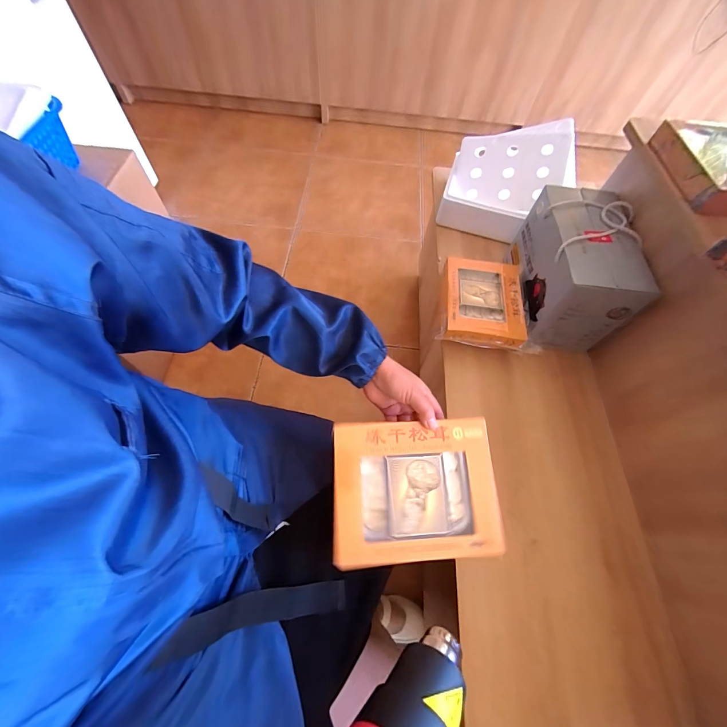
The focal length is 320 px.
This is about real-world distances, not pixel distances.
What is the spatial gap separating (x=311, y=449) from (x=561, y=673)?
482mm

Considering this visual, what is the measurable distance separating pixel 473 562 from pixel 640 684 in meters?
0.26

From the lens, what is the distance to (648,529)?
1.741 ft

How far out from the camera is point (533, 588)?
506 millimetres

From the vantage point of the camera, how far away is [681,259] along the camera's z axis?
0.52 m

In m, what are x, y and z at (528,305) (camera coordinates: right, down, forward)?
(0.345, -0.122, 0.671)

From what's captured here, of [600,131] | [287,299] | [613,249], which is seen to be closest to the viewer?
[287,299]

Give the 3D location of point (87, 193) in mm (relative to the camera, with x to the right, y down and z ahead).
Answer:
(-180, -111, 210)

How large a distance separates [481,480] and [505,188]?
2.440 feet

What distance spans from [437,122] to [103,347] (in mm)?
2042

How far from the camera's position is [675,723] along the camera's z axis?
0.43 meters

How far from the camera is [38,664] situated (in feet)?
0.44

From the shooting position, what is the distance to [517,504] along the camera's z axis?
549mm

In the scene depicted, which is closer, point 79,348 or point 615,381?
point 79,348

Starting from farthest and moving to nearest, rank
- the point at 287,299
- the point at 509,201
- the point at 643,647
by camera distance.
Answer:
1. the point at 509,201
2. the point at 643,647
3. the point at 287,299

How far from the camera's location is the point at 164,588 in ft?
0.63

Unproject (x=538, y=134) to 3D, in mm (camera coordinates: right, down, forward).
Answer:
(432, -566, 791)

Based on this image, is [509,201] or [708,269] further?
[509,201]

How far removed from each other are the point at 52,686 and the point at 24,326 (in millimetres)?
166

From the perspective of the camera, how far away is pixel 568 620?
0.49 metres

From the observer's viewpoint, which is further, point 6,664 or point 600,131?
point 600,131

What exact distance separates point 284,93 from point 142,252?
2.17m

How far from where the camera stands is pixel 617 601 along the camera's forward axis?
489 millimetres
